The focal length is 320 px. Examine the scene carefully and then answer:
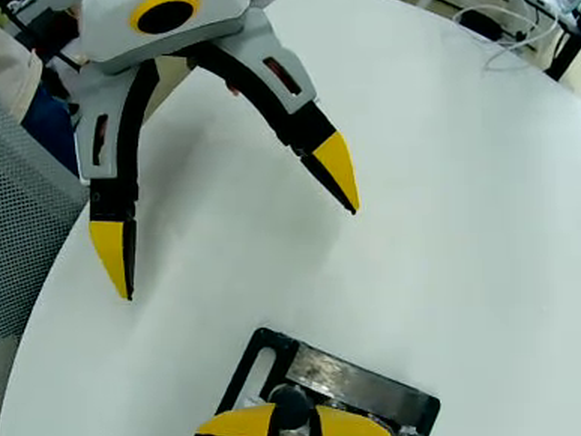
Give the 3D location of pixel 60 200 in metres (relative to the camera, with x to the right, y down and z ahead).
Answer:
(-0.208, -0.022, 0.235)

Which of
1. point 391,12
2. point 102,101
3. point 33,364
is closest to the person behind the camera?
point 102,101

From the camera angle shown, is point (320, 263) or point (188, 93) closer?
point (320, 263)

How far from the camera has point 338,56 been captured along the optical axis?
0.328 m

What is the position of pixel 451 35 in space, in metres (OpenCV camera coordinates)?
(0.238, -0.282, 0.378)

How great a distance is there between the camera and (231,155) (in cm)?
26.2

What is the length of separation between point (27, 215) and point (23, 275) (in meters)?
0.059

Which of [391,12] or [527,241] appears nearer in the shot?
[527,241]

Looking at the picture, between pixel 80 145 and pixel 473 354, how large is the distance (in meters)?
0.291

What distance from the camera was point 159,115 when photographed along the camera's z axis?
285 millimetres

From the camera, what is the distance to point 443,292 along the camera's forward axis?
21.5 centimetres

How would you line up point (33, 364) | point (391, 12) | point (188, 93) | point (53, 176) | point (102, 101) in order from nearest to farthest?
1. point (102, 101)
2. point (33, 364)
3. point (53, 176)
4. point (188, 93)
5. point (391, 12)

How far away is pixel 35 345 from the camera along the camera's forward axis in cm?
18.7

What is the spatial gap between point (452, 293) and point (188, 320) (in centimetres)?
19.5

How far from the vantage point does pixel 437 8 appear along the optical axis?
1897mm

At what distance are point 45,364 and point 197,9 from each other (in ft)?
0.877

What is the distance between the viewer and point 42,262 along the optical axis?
23.4 cm

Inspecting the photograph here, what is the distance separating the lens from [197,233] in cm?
23.1

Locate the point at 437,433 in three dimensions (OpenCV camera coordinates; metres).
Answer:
(0.106, 0.148, 0.169)

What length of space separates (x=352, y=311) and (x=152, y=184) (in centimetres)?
18.9

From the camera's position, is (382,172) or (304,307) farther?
(382,172)

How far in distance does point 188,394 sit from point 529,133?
440 mm

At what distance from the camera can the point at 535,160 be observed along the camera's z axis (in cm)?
27.9
